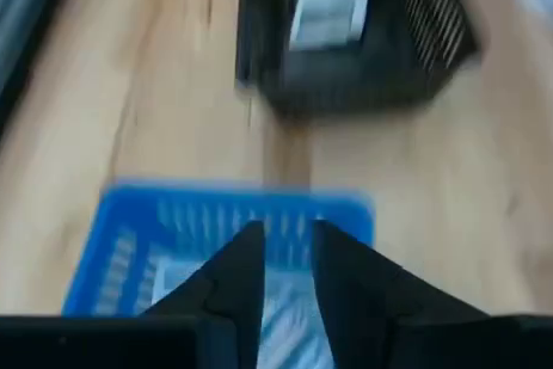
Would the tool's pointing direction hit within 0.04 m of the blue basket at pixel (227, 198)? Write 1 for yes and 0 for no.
1
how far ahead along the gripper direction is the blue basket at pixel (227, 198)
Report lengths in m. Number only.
0.048
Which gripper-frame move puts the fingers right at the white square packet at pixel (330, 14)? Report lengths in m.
0.040 to the right, 0.067 up, 0.186 forward
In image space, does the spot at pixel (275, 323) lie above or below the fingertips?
below
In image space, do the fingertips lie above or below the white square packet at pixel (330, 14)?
below
